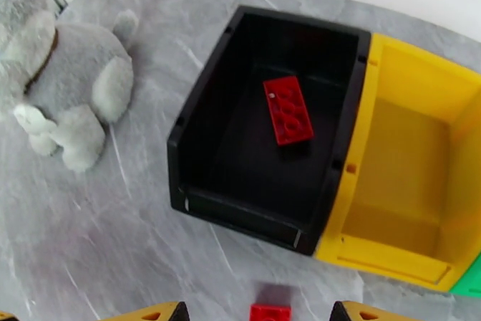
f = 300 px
<question>Would making a life-size cutout of the small red studded plastic brick at (288, 110) as large as the black open-topped plastic bin at (271, 192) really is require scaling it up?</question>
<answer>yes</answer>
<question>Pulling the yellow bin at (411, 219) toward the side edge of the photo it's farthest from: left or right?</question>
<answer>left</answer>
<question>Would the NumPy slice img[:, :img.shape[1] // 2] include the yellow bin at (411, 219)?</question>
<answer>no</answer>
<question>Would a photo of the black open-topped plastic bin at (271, 192) taken from the same distance as one of the small red studded plastic brick at (288, 110) show it larger?</question>
<answer>yes</answer>
